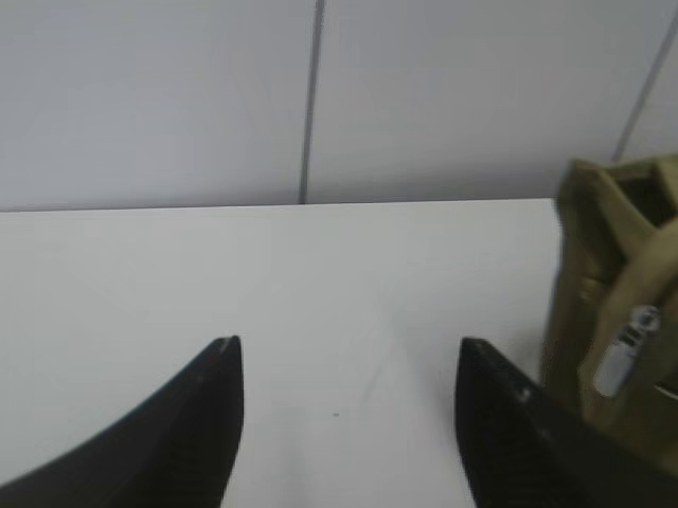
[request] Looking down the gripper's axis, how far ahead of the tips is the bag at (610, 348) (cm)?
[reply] approx. 6.3 centimetres
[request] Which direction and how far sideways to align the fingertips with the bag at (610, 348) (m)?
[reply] 0.096 metres right
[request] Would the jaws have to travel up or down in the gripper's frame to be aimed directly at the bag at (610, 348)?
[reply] down
